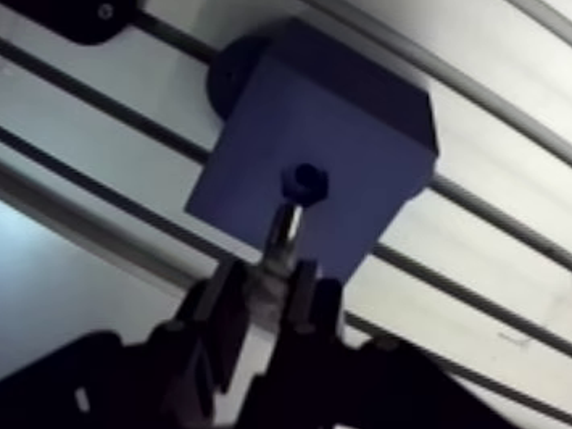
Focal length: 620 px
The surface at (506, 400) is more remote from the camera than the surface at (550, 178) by 8.0 centimetres.
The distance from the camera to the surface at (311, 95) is 21.9 centimetres.
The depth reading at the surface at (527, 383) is 36.1 centimetres.
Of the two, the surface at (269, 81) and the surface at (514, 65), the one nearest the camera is the surface at (269, 81).
